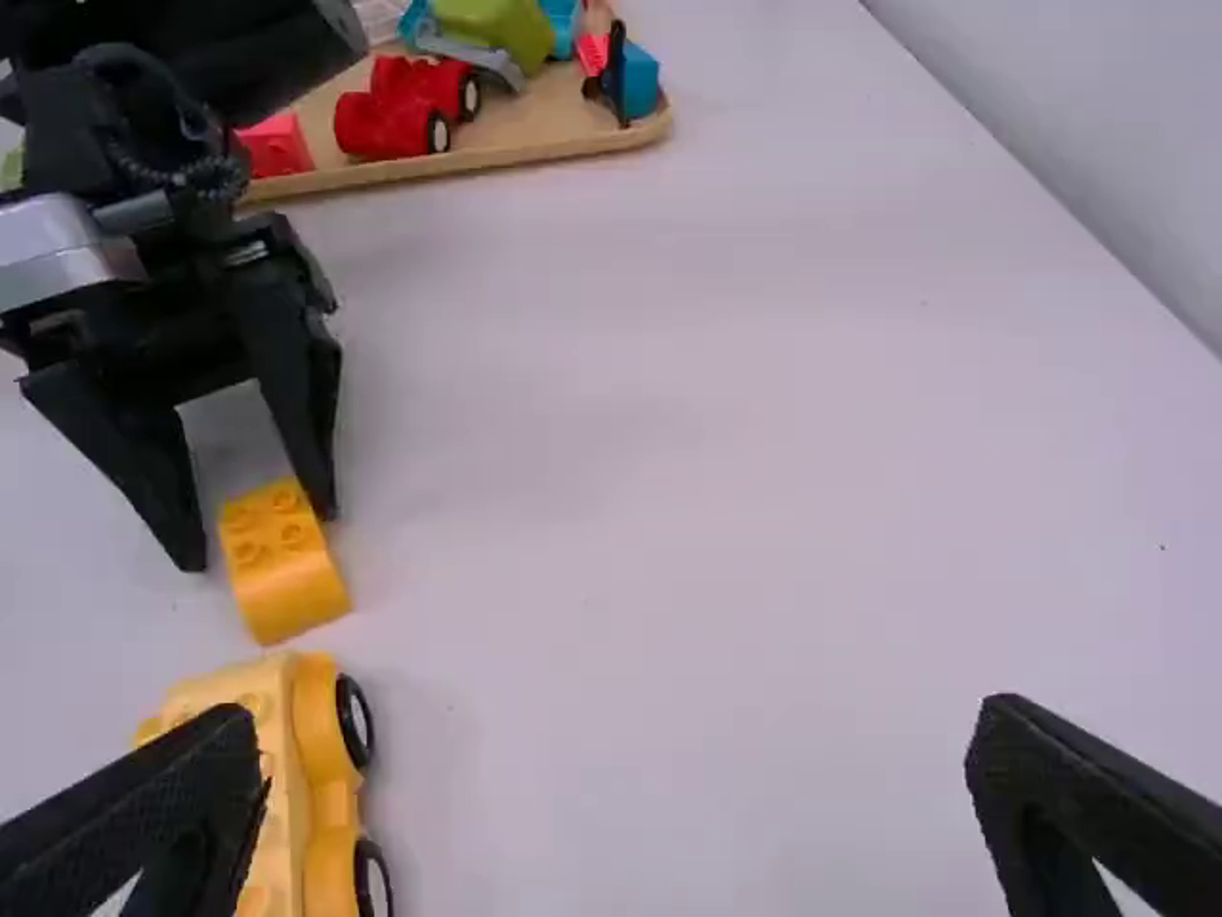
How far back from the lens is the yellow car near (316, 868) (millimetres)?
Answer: 182 millimetres
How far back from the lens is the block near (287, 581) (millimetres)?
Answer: 248 millimetres
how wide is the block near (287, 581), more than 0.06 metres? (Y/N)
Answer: N
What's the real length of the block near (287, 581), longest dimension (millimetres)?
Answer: 54 millimetres
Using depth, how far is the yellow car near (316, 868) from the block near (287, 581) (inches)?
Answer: 3.8 inches
